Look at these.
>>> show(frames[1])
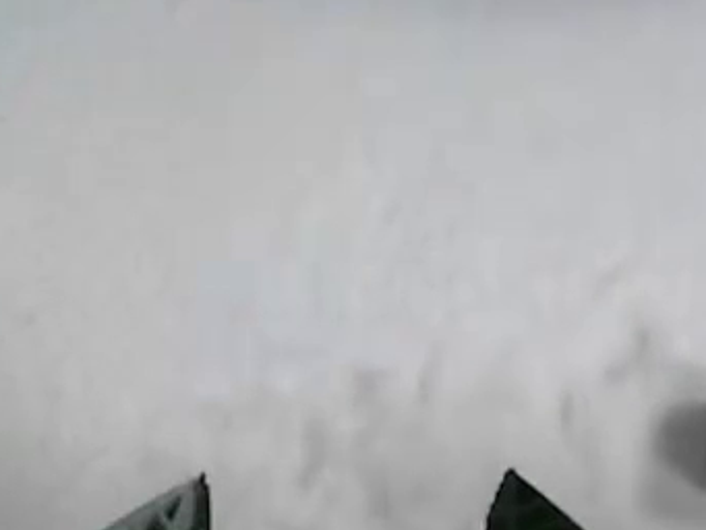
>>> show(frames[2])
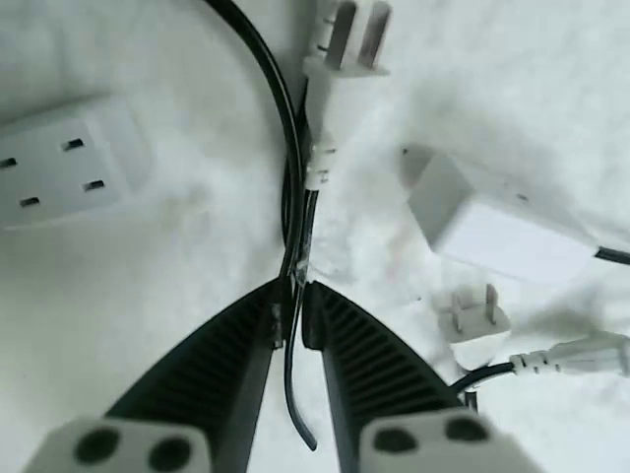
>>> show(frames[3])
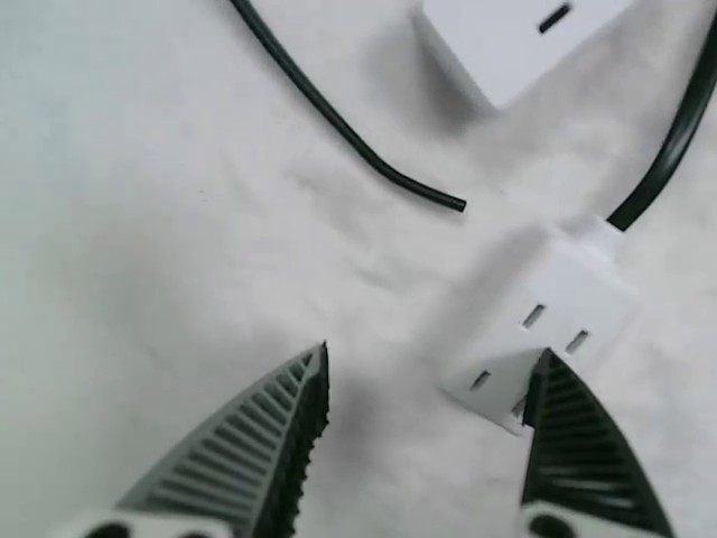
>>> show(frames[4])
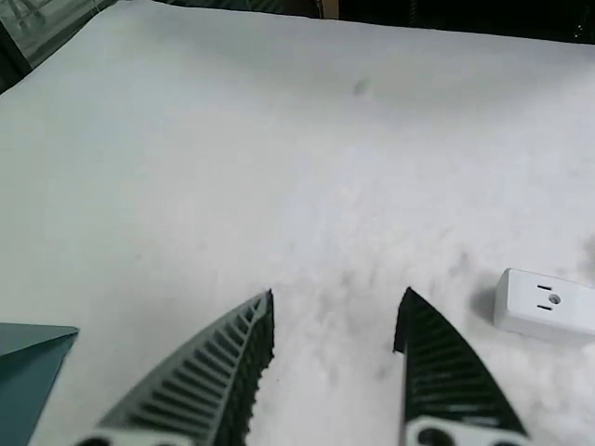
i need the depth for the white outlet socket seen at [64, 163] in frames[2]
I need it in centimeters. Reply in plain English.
Roughly 12.5 centimetres.
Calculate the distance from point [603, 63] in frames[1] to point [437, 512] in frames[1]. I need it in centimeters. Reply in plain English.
Estimated: 17.1 centimetres.
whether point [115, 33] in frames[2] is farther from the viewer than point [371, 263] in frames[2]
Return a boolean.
false
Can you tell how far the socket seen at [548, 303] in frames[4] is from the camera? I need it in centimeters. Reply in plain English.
Roughly 21.9 centimetres from the viewpoint.
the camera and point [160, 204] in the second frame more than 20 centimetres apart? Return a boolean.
false
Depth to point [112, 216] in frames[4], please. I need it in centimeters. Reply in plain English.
Approximately 31.3 centimetres.
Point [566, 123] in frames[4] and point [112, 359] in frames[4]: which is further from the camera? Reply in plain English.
Looks like point [566, 123] in frames[4].
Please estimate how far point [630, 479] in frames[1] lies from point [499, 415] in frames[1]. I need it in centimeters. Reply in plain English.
I get 3.4 centimetres.
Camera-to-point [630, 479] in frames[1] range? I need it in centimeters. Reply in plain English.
Estimated at 23.3 centimetres.
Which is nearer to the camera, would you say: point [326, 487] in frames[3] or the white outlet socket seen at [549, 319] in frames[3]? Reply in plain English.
The white outlet socket seen at [549, 319] in frames[3], I think.
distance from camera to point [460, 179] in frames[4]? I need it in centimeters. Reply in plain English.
Somewhere near 30.2 centimetres.
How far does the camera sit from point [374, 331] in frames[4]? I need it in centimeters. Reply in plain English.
Roughly 23.9 centimetres from the viewpoint.
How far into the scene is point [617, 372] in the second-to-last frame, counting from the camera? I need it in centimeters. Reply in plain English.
13.9 centimetres or so.
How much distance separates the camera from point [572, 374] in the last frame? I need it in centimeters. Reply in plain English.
21.5 centimetres or so.
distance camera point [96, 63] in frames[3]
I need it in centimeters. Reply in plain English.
Around 13.3 centimetres.
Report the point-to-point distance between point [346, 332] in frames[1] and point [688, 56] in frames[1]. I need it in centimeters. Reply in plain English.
Looks like 15.4 centimetres.
